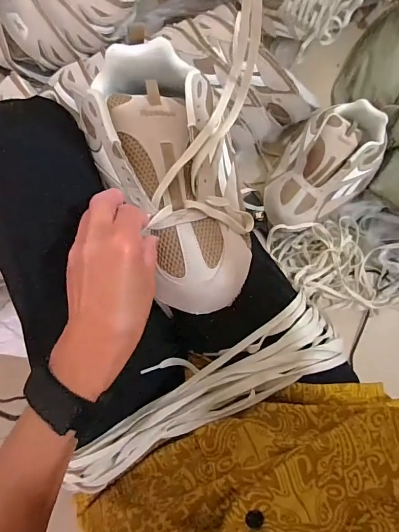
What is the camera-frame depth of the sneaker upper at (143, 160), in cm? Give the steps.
Edges: (120, 44), (222, 308)
Physical size across the line of sight ≈ 25.9 cm
Size in the image = √((222 - 120)² + (308 - 44)²) = 283 px
Focal length ≈ 380 px
Depth = focal length × physical size / size in the image = 380 × 25.9 / 283 = 34.8 cm
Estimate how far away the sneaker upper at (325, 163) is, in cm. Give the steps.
Edges: (364, 99), (274, 226)
Physical size across the line of sight ≈ 27.0 cm
Size in the image = √((364 - 274)² + (226 - 99)²) = 156 px
Depth = focal length × physical size / size in the image = 380 × 27.0 / 156 = 65.8 cm
